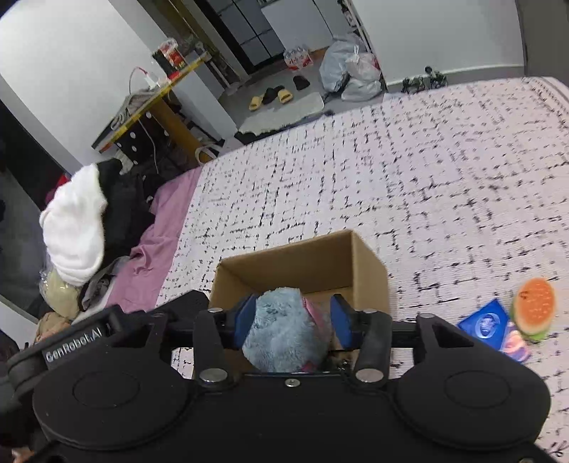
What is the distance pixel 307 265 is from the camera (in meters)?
0.251

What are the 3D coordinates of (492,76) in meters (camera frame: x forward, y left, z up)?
(0.917, -1.071, 0.850)

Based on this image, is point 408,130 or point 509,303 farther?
point 408,130

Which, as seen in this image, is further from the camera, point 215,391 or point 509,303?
point 509,303

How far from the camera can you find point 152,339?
2.72 inches

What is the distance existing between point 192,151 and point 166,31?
2487 millimetres

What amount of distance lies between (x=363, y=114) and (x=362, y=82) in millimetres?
1045

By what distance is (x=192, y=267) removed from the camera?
0.442m

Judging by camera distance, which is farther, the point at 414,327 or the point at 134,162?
the point at 134,162

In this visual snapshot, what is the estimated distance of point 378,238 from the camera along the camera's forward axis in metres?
0.313

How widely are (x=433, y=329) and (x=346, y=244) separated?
0.457 ft

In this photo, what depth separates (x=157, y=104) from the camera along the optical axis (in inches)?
32.44

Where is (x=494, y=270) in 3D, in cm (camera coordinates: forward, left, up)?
(21.8, -21.4, -3.8)

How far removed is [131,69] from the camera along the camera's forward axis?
1201mm

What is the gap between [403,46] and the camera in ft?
3.358

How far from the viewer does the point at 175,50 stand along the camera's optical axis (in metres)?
0.788

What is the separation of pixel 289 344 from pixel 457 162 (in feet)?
1.058

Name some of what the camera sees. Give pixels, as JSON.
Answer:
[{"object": "burger toy", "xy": [533, 308]}]
